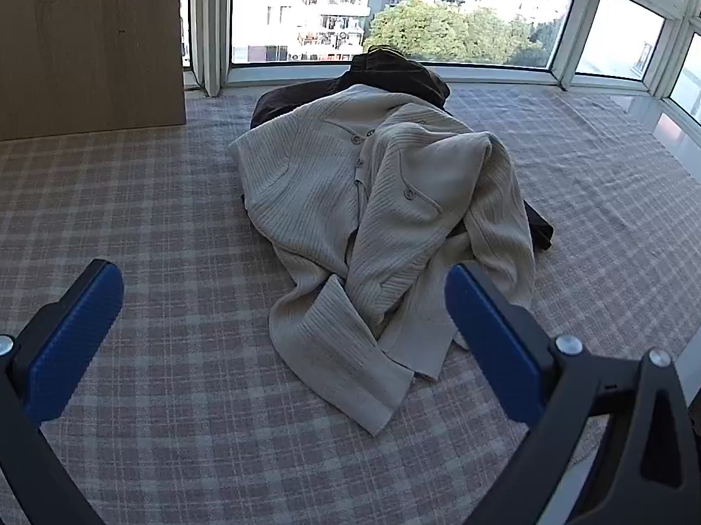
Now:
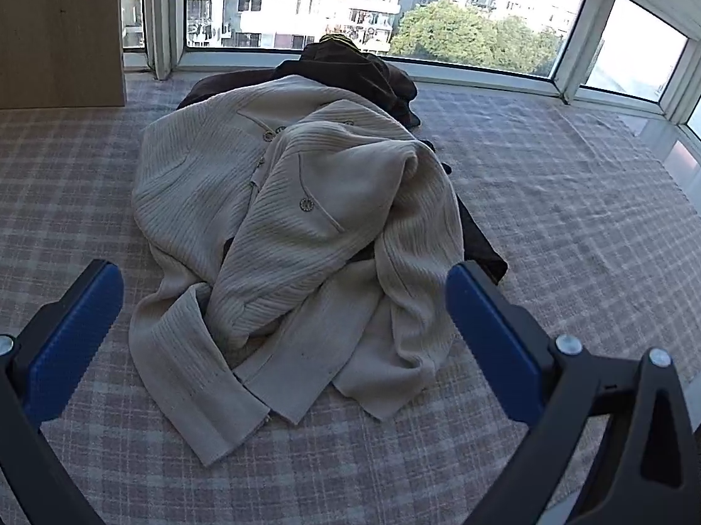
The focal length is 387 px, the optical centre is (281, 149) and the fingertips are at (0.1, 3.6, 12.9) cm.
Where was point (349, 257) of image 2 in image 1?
[448, 233]
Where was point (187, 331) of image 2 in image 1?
[341, 317]
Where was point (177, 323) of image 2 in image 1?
[330, 311]
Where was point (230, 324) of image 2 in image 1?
[372, 304]
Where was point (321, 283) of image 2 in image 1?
[430, 258]
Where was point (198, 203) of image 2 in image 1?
[316, 204]
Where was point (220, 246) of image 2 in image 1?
[344, 240]
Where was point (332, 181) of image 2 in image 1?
[425, 171]
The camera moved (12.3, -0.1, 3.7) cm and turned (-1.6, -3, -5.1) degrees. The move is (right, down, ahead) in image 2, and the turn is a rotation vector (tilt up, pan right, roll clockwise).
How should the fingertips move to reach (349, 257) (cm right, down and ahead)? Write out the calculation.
Match in image 1: (448, 233)
Lens distortion: too large to triangulate
Estimated depth ≈ 31.9 cm
Right of the camera ≈ 5.9 cm
Down from the camera ≈ 9.3 cm
Offset = (right, down, depth) - fingertips = (5.9, 9.3, 31.9) - (0.1, 3.6, 12.9) = (5.8, 5.7, 19.0) cm
If I closed now, would that point be between the fingertips? no
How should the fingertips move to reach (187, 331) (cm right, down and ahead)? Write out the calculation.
Match in image 1: (341, 317)
Lens distortion: too large to triangulate
Estimated depth ≈ 25.9 cm
Right of the camera ≈ -7.0 cm
Down from the camera ≈ 13.6 cm
Offset = (right, down, depth) - fingertips = (-7.0, 13.6, 25.9) - (0.1, 3.6, 12.9) = (-7.1, 10.0, 13.0) cm
If I closed now, would that point be between the fingertips? no
